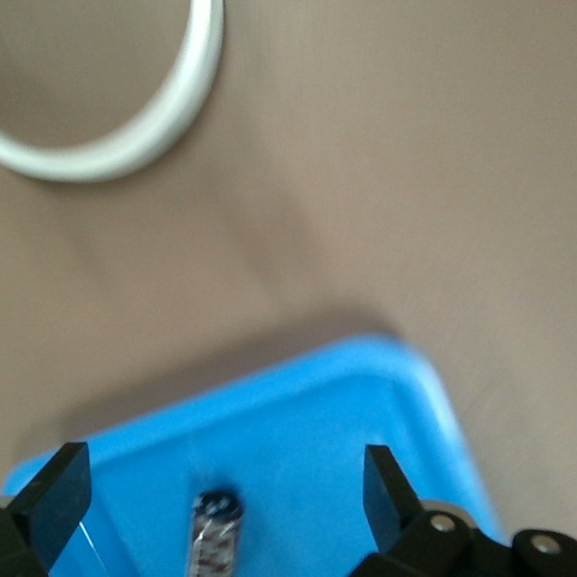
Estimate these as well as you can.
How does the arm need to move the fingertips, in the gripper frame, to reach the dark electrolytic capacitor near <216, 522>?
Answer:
13 mm left, 82 mm down and 103 mm forward
